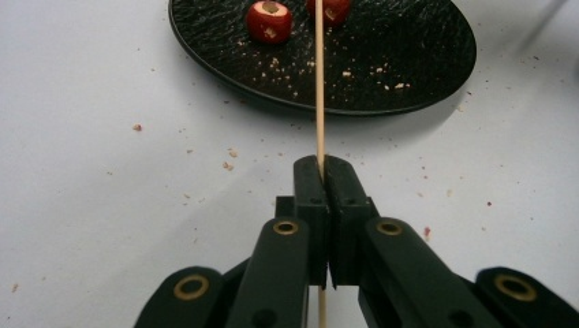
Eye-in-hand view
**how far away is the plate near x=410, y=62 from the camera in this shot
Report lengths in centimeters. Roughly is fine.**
20

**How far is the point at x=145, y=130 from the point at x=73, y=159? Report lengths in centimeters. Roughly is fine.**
4

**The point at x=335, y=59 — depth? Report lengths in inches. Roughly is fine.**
8

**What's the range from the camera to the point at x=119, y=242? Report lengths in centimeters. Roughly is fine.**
12

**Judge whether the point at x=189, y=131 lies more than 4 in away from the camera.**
yes

